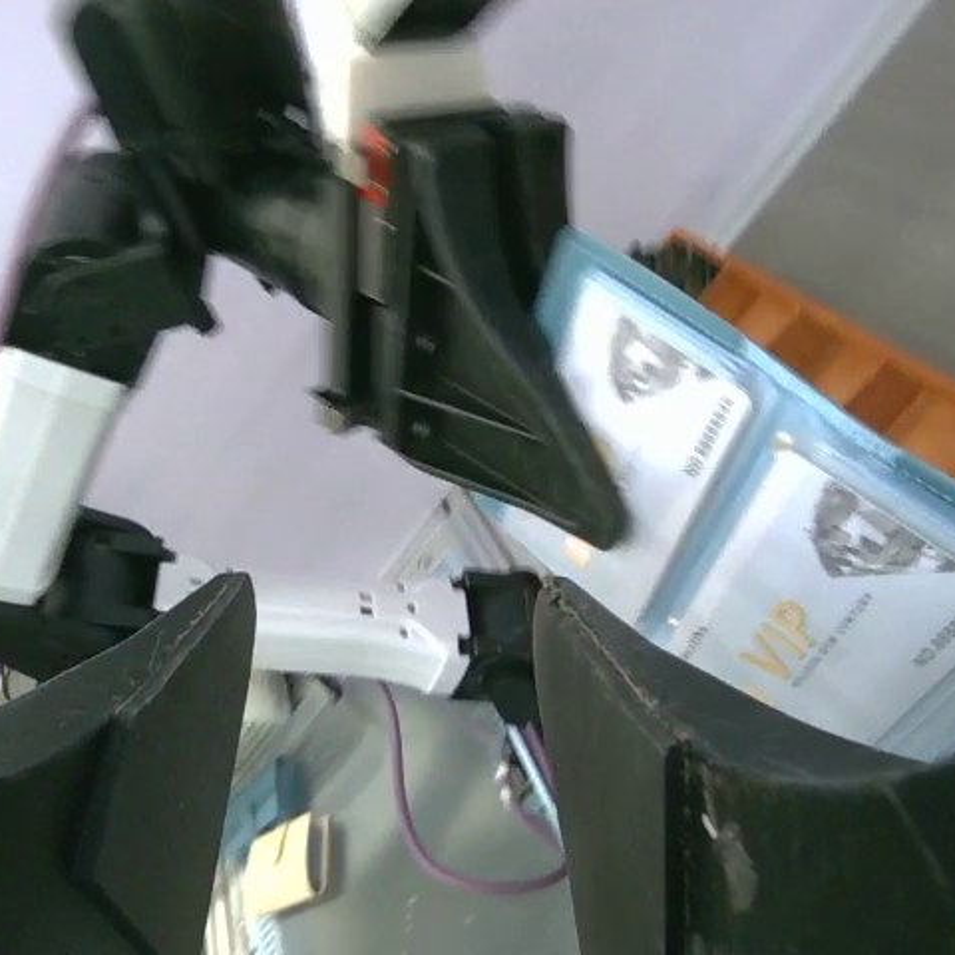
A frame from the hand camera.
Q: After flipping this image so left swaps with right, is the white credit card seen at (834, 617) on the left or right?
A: left
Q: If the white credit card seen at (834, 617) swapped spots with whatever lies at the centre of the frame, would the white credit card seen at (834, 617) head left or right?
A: left
